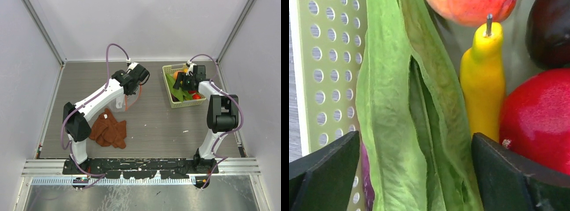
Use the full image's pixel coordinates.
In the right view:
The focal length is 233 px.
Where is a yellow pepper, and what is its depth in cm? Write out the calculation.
Location: (483, 82)
Edges: (459, 79), (504, 79)
Span in pixels = 504 - 459 = 45 px
Physical span ~ 2.7 cm
Depth = focal length * physical span / span in pixels = 233 * 2.7 / 45 = 14.0 cm
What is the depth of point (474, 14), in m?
0.13
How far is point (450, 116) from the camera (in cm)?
13.8
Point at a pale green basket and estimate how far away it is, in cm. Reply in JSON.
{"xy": [327, 52], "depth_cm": 16.1}
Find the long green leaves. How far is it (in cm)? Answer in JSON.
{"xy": [389, 112], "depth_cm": 15.0}
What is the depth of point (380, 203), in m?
0.16
